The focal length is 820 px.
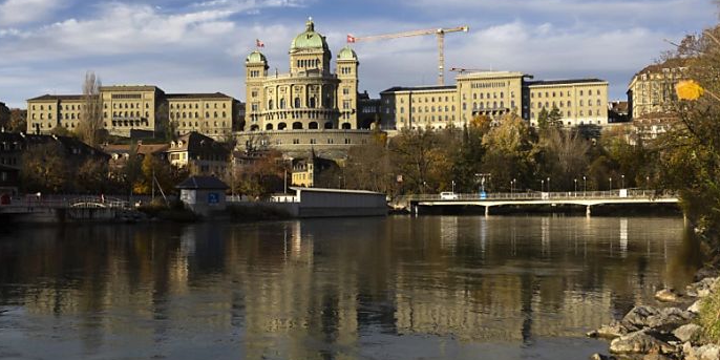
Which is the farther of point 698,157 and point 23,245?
point 23,245

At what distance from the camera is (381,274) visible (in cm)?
3380

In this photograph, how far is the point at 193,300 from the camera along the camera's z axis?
83.5 feet

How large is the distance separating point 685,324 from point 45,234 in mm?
52960

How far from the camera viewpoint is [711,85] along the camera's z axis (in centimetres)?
3178

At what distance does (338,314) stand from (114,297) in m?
7.88

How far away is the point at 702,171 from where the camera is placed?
35.9 meters

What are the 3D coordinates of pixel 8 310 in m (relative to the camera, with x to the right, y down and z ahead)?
(-10.15, 3.76, 23.03)

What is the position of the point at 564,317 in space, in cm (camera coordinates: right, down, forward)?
(565, 382, 2290)

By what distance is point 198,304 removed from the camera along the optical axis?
24553mm

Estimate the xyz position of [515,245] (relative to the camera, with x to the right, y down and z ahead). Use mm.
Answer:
(10153, 4258, 53831)

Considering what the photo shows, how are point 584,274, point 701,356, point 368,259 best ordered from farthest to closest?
point 368,259 → point 584,274 → point 701,356

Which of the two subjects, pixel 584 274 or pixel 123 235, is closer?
pixel 584 274

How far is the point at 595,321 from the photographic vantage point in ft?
73.1

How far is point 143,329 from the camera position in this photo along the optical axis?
20.3 meters

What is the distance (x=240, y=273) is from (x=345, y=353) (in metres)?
16.8

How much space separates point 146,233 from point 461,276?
126 ft

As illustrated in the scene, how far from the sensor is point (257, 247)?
50.6m

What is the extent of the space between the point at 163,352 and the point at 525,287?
52.3 feet

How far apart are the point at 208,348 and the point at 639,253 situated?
3423 cm

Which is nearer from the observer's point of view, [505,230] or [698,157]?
[698,157]

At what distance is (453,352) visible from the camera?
18093 mm

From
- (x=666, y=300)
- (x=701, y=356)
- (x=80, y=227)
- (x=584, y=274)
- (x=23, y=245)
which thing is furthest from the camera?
(x=80, y=227)
